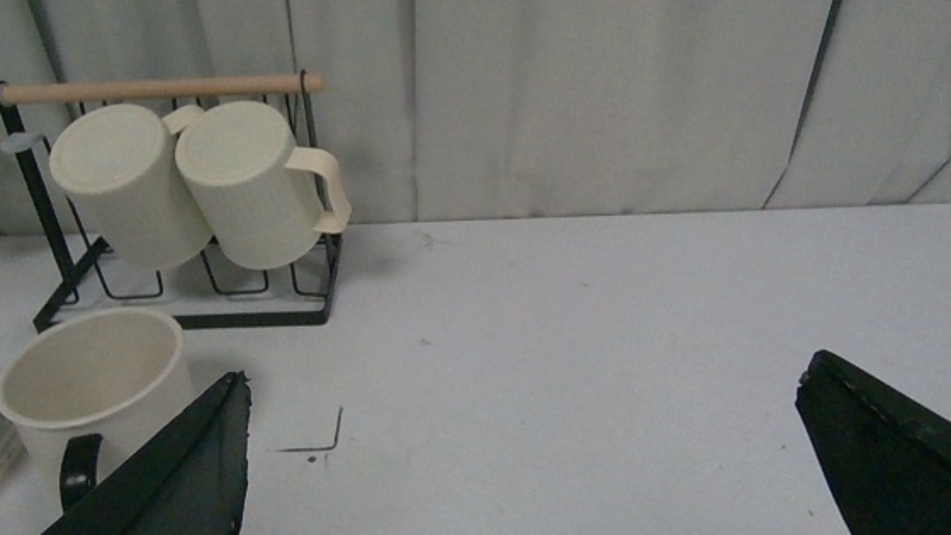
<question>To point the jaws dead-on at the cup, how much should they move horizontally and vertically in the gripper's own frame? Answer in inches. Use a full sentence.</question>
<answer>The end effector points straight at the cup after shifting 8.7 inches to the left and 8.4 inches down.</answer>
<question>From this vantage point, how far off is the cup? Answer in inches. Use a full sentence.</question>
<answer>The picture puts the cup at a depth of 16.0 inches.</answer>
